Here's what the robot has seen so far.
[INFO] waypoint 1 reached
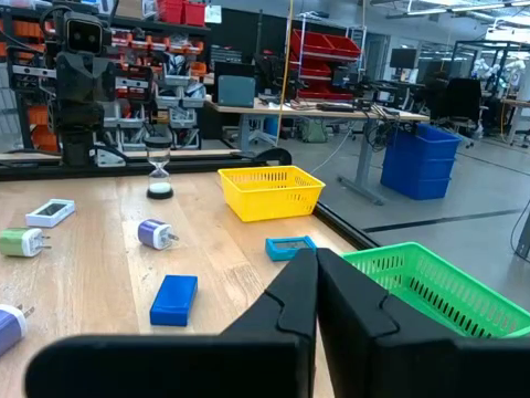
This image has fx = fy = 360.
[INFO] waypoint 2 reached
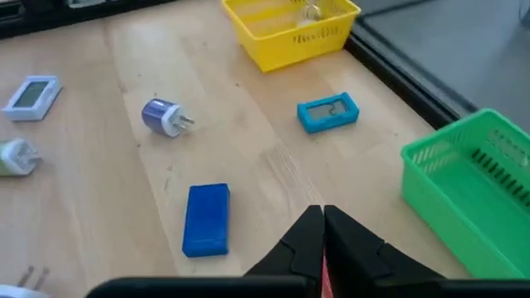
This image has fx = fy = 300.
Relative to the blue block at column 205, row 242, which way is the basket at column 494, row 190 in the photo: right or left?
right

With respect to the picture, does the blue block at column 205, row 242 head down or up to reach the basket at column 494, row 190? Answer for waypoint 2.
up

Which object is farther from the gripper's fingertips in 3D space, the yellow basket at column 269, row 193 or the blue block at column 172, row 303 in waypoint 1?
yellow basket

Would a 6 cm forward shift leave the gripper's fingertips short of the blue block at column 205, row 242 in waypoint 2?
yes

